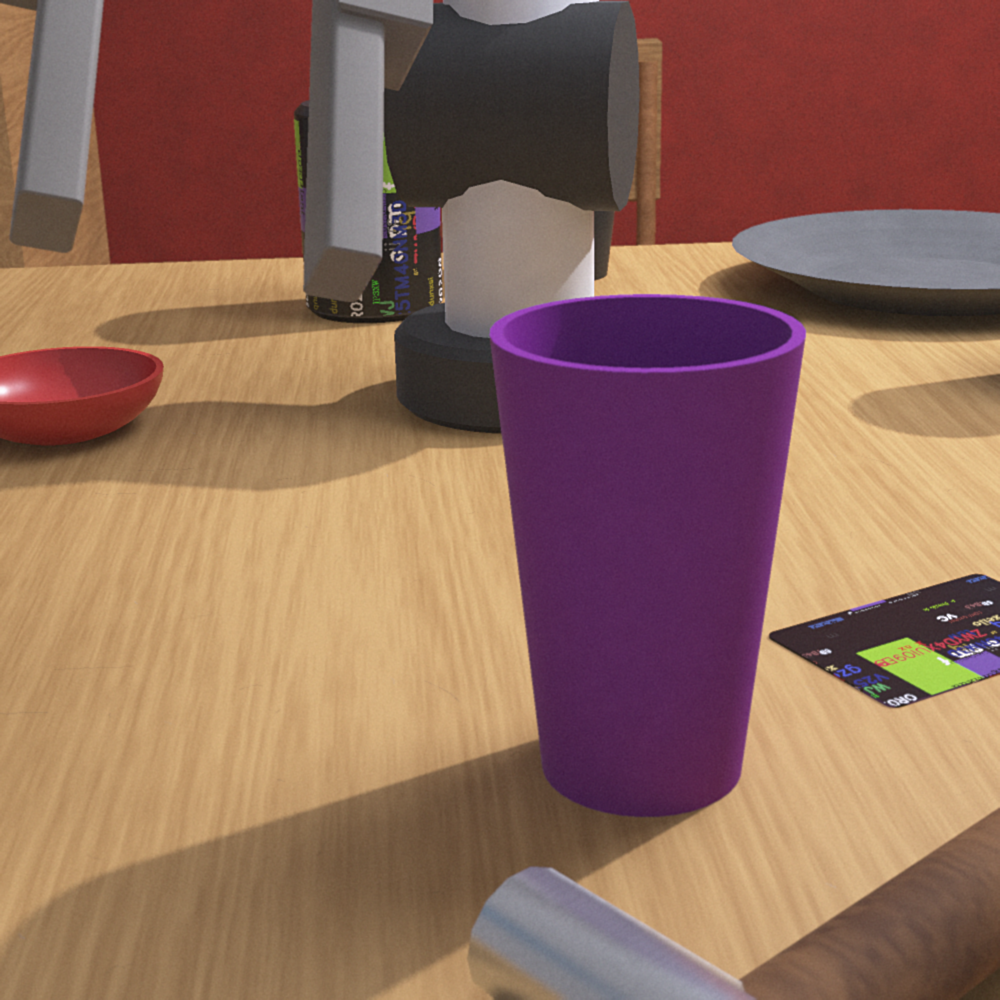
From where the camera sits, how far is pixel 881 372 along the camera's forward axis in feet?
2.367

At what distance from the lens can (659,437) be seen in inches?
12.95

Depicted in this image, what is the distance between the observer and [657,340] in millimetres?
388

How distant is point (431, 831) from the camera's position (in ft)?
1.205

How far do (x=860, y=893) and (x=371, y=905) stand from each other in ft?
0.346

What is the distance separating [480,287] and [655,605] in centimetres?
32.6

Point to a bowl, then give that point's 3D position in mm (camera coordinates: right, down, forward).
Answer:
(70, 382), at (-188, -51, 692)

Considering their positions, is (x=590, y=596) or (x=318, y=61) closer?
(x=590, y=596)

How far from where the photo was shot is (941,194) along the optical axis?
292.1 centimetres

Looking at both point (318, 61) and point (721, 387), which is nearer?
point (721, 387)

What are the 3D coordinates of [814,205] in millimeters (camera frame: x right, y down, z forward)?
(580, -543, 2911)

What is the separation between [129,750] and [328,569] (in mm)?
124

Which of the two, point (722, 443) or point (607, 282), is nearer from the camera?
point (722, 443)

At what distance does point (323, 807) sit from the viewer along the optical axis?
378 mm

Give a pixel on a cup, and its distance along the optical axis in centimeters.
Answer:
(645, 532), 33.9 centimeters

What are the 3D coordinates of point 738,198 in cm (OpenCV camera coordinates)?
(43.7, -55.3, 289.7)

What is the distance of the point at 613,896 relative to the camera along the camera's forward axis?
0.342 m

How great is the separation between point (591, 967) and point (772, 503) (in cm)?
11.8

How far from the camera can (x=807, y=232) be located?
945mm
